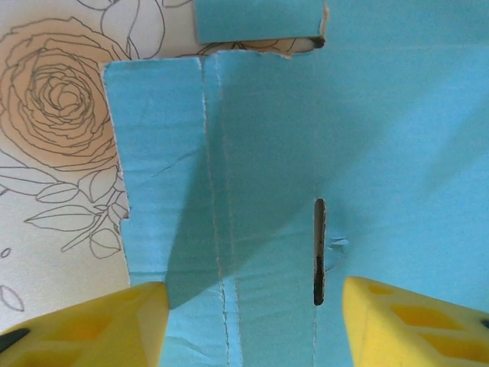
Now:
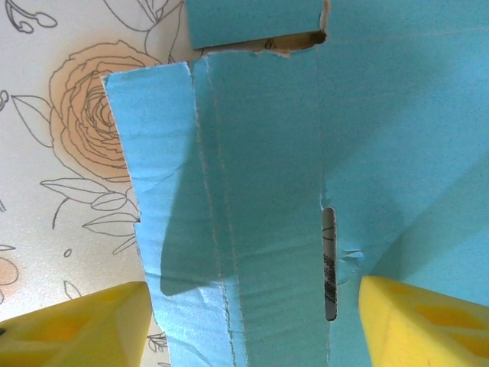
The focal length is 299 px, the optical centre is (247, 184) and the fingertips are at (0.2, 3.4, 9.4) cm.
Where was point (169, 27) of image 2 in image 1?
[127, 9]
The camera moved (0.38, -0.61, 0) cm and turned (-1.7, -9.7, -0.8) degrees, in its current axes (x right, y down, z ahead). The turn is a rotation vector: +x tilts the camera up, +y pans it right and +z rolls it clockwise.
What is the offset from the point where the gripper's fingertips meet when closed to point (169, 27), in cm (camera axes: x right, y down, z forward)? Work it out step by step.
Same point in image 1: (127, 9)
Lens distortion: small
Without the rotation = (127, 9) rotated by (1.7, 9.7, 0.8) degrees = (183, 5)
Disparity in y = 5 − 27 = -22 px
Pixels from centre = 5 − 184 = -179 px
Depth = (focal length × move down − pixels from centre × move ahead) ÷ disparity = (299 × (-0.61) − (-179) × 0) ÷ (-22) = (-182.39 − 0) ÷ (-22) = -182.39 ÷ (-22) = 8.3 cm
Right of the camera = (x − centre x) × depth ÷ focal length = (169 − 247) × 8.3 ÷ 299 = -2.2 cm
Down from the camera = (y − centre y) × depth ÷ focal length = (27 − 184) × 8.3 ÷ 299 = -4.4 cm
From the fingertips = (right, down, depth) − fingertips = (-2.2, -4.4, 8.3) − (0.2, 3.4, 9.4) = (-2.4, -7.8, -1.1) cm
Is that point where the fingertips would close? no
